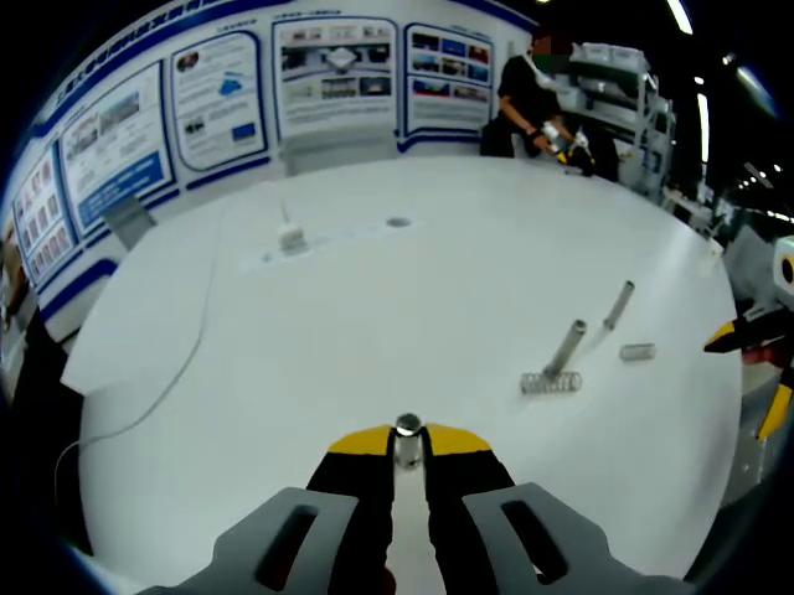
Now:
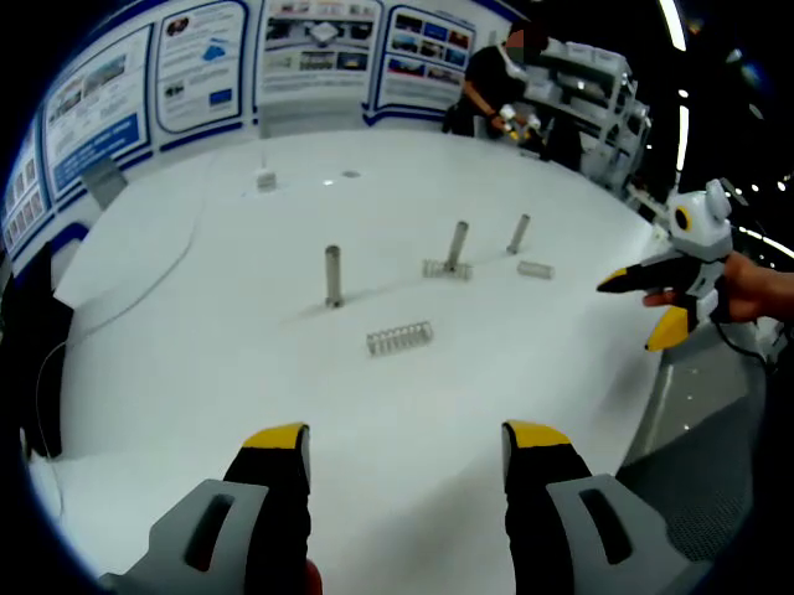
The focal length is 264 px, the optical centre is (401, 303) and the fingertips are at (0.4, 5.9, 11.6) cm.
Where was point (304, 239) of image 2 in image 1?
[352, 323]
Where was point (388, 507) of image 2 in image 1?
out of view
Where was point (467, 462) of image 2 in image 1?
out of view
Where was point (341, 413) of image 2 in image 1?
out of view
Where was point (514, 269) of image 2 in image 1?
[616, 356]
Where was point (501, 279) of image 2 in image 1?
[607, 376]
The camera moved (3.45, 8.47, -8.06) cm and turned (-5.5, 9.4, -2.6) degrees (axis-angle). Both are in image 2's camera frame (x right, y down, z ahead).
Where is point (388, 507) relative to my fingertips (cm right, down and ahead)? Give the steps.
Match in image 1: out of view, so can't triangulate
Estimated depth ≈ 12.3 cm
Right of the camera ≈ -0.7 cm
Down from the camera ≈ 12.2 cm
Offset = (right, down, depth) - fingertips = (-0.7, 12.2, 12.3) - (0.4, 5.9, 11.6) = (-1.1, 6.3, 0.7) cm
Between the fingers? no
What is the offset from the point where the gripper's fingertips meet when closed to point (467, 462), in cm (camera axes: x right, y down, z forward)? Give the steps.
Match in image 1: out of view, so can't triangulate
Estimated depth ≈ 14.8 cm
Right of the camera ≈ 4.4 cm
Down from the camera ≈ 10.6 cm
Offset = (right, down, depth) - fingertips = (4.4, 10.6, 14.8) - (0.4, 5.9, 11.6) = (4.0, 4.7, 3.2) cm
Between the fingers? no
